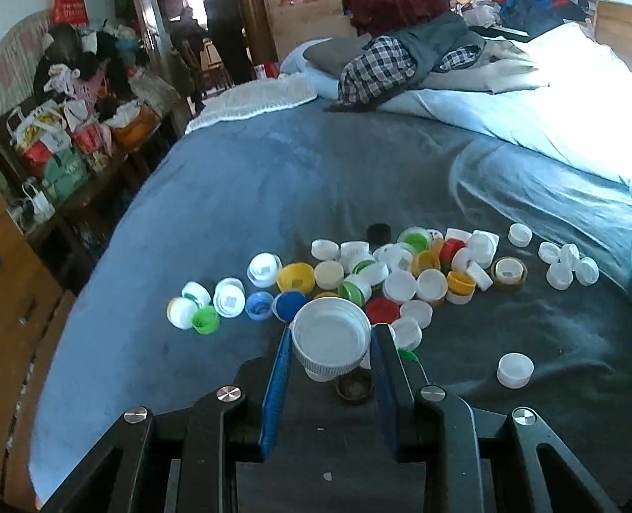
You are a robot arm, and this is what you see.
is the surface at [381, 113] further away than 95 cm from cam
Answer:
no
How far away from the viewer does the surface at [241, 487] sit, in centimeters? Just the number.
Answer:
17.9
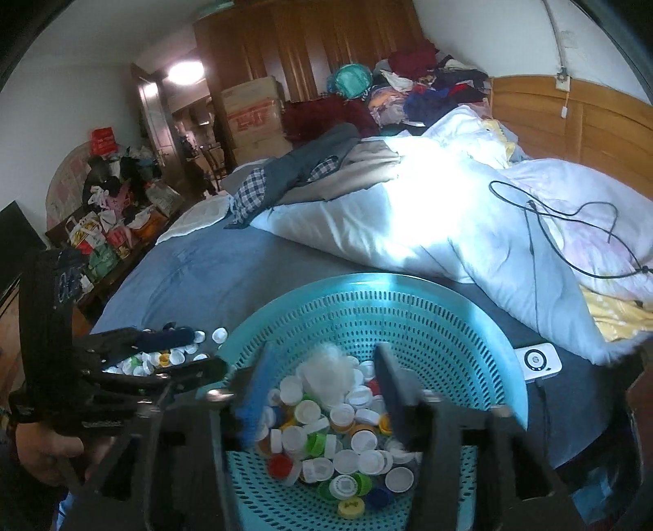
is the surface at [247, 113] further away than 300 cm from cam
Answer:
no
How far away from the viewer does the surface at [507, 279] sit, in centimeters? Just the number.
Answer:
33.8
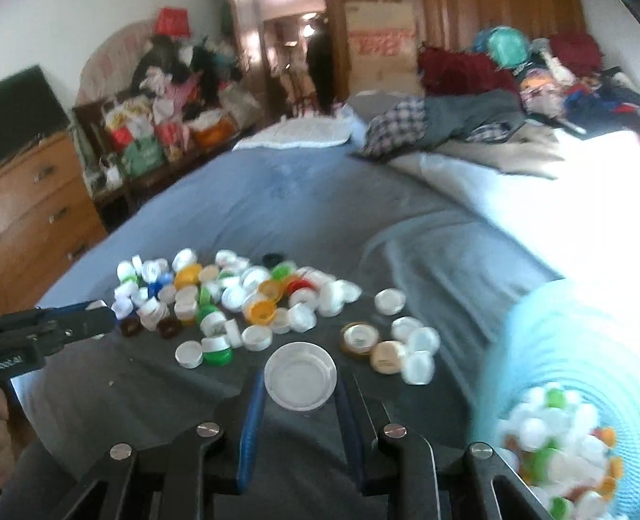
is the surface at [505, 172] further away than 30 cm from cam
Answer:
yes
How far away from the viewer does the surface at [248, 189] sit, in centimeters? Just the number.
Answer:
65.0
